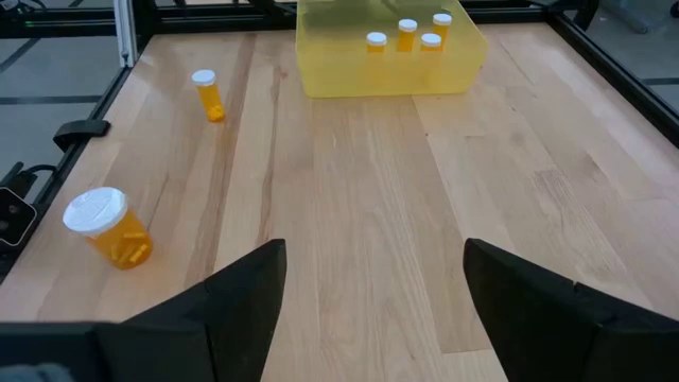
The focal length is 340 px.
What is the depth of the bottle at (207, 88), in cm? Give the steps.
True span ≈ 6.4 cm
Endpoints: (201, 70), (218, 121)
Apparent span = √((218 − 201)² + (121 − 70)²) = 54 px
Depth = focal length × true span / apparent span = 340 × 6.4 / 54 = 40.3 cm
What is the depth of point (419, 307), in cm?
28.6
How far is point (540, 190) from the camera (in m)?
0.370
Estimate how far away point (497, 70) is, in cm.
52.9
